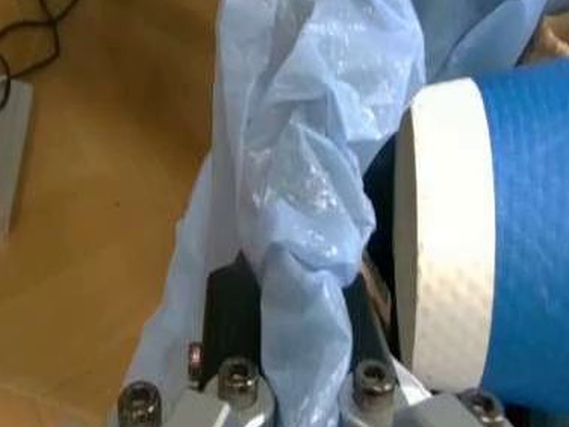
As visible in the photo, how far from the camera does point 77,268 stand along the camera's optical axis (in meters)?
0.928

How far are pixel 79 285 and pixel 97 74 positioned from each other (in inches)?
16.57

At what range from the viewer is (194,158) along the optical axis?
1186 mm

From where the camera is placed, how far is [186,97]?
4.163 ft

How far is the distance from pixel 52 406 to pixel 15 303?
6.20 inches

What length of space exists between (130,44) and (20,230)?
19.56 inches

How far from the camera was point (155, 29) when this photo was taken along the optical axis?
1312 millimetres

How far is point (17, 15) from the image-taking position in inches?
43.14

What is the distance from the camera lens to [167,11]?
1.360 m

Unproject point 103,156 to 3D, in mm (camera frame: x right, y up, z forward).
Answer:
(-397, 94, 1066)

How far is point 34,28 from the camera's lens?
1108 mm

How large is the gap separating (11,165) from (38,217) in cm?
8.8

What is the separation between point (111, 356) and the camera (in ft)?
2.916

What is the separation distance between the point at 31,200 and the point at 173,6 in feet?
2.085

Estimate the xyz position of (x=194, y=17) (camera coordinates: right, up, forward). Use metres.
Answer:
(-0.256, 0.414, 1.413)

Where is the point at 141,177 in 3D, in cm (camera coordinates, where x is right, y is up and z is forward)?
(-32.1, 5.9, 109.3)

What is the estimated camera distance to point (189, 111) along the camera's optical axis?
1252 mm
